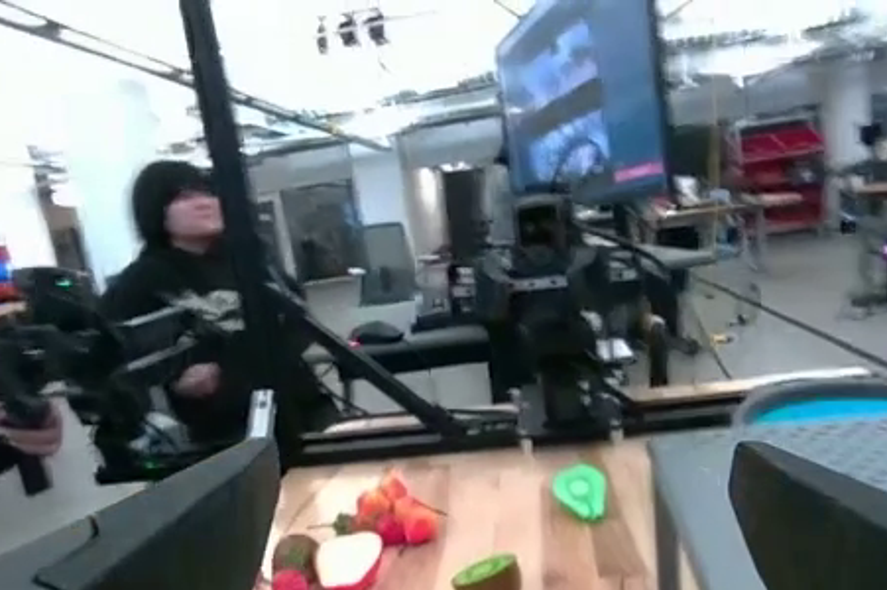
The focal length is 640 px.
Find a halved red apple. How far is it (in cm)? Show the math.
Position in the image: (349, 553)
Opposite edges: (315, 564), (378, 564)
Apparent size = 378 - 315 = 63 px
Actual size ≈ 5.4 cm
Distance from the camera = focal length * actual size / apparent size = 640 * 5.4 / 63 = 54.9 cm
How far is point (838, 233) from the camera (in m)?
4.910
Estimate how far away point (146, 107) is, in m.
4.355
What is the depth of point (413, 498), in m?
0.630
